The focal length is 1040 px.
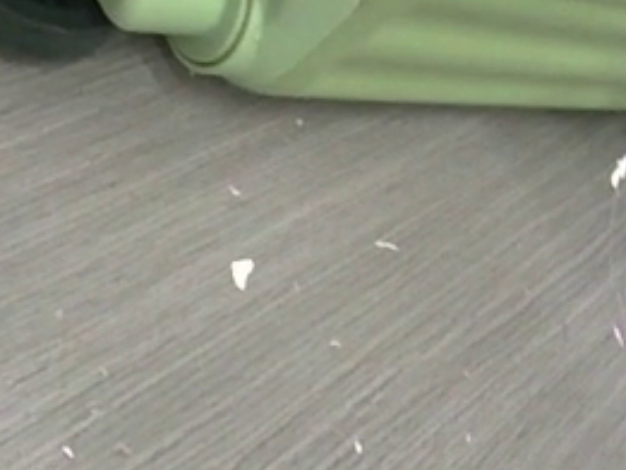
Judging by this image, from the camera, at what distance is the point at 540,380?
0.379m

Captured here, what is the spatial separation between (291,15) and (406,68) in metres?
0.054

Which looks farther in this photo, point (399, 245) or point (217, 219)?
point (399, 245)

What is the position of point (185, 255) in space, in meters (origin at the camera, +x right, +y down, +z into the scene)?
(-0.037, 0.006, 0.300)

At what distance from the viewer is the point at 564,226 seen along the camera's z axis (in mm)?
429

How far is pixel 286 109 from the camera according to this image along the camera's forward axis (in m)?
0.355

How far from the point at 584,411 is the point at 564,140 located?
0.128 metres

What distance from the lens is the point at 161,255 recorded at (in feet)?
0.970

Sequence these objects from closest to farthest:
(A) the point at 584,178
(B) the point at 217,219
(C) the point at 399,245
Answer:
(B) the point at 217,219 < (C) the point at 399,245 < (A) the point at 584,178

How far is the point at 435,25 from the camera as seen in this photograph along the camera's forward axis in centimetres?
30.7

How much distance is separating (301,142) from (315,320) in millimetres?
65

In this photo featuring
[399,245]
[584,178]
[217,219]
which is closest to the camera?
[217,219]

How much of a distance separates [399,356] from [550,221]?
0.120 metres

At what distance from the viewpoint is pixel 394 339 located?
0.339 meters

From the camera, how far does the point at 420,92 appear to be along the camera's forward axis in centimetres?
35.8

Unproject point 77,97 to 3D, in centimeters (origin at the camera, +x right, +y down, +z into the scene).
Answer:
(-6.7, -3.8, 30.1)

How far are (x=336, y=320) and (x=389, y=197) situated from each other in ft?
0.199

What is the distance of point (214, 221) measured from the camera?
31.3 centimetres

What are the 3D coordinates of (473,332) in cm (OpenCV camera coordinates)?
(5.7, 3.5, 36.7)

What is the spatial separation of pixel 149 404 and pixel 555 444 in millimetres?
166

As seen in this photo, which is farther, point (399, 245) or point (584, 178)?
point (584, 178)

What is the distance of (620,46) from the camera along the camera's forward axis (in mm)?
373
